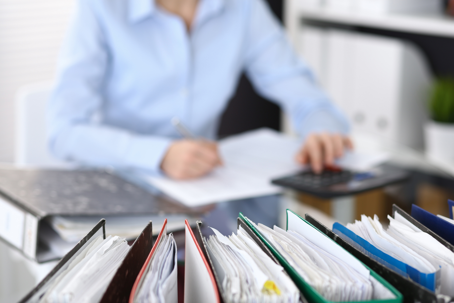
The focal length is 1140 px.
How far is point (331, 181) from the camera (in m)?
2.200
